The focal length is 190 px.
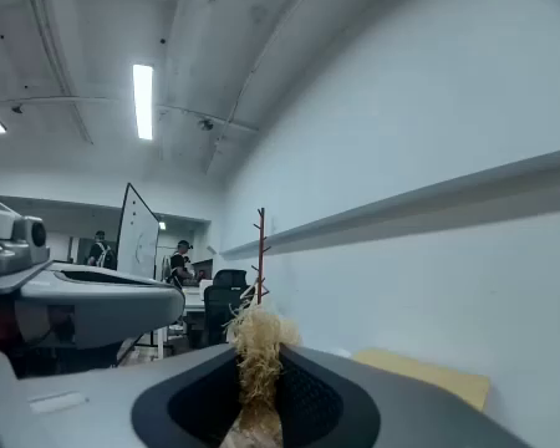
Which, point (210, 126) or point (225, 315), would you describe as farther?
point (210, 126)

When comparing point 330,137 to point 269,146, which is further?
point 269,146

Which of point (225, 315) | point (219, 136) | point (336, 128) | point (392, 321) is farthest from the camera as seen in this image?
point (219, 136)

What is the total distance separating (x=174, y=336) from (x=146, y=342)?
45.7 centimetres

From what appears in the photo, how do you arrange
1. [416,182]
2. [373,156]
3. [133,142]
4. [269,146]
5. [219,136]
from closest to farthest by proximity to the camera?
[416,182], [373,156], [269,146], [219,136], [133,142]

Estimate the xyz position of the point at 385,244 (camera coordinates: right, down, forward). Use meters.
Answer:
(0.545, 0.094, 0.915)

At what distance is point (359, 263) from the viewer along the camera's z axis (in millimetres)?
1030

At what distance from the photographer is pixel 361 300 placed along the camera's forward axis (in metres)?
0.956

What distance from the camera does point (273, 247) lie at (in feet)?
6.190

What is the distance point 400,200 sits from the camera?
810 mm

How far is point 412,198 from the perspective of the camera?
2.514 ft

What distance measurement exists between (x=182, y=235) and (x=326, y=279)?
510.4cm

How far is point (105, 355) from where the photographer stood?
0.216 ft

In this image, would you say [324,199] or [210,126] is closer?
[324,199]

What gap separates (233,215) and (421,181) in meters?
2.461

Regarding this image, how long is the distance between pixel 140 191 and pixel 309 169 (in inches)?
122.56

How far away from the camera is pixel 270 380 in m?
0.079

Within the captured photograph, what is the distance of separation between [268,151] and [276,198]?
2.225 feet

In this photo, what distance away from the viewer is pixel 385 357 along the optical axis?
26.50 inches

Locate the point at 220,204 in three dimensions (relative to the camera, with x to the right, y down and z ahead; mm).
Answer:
(-1151, -396, 3594)

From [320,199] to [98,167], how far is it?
3871 millimetres

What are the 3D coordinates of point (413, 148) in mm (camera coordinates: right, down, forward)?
(569, -333, 712)

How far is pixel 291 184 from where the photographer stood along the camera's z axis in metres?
1.515
